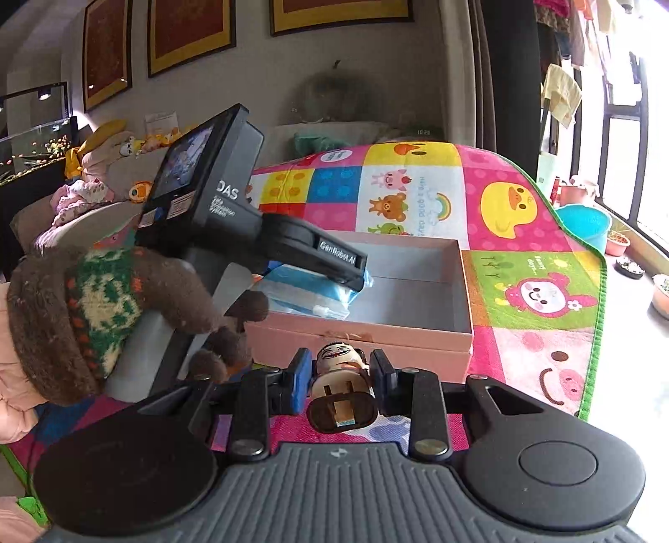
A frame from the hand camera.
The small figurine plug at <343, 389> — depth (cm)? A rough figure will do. 12 centimeters
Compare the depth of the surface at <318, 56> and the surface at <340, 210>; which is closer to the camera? the surface at <340, 210>
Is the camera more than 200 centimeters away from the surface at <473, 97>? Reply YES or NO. NO
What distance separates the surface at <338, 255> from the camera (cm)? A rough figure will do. 22 centimeters
